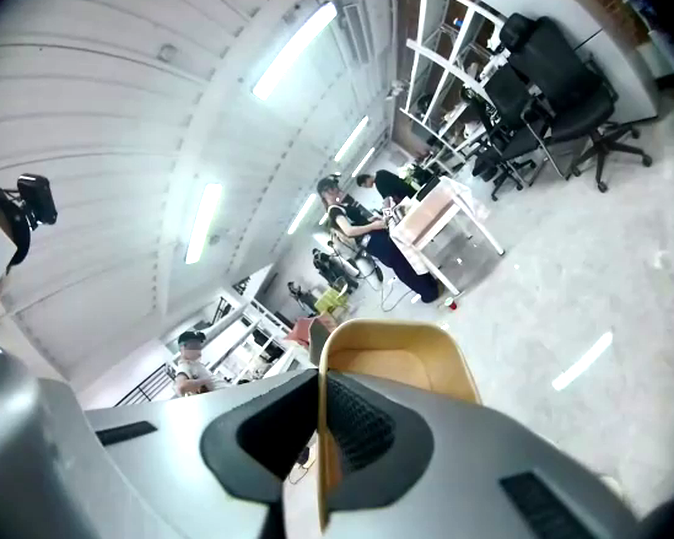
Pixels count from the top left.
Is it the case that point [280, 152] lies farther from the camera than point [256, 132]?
yes
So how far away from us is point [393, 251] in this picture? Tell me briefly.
Close to 1.60 m.
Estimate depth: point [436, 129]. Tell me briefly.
It's roughly 3.06 m from the lens.
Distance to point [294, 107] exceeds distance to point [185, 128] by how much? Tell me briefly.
Point [294, 107] is farther by 1.03 m.
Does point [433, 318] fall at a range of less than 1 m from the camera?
no
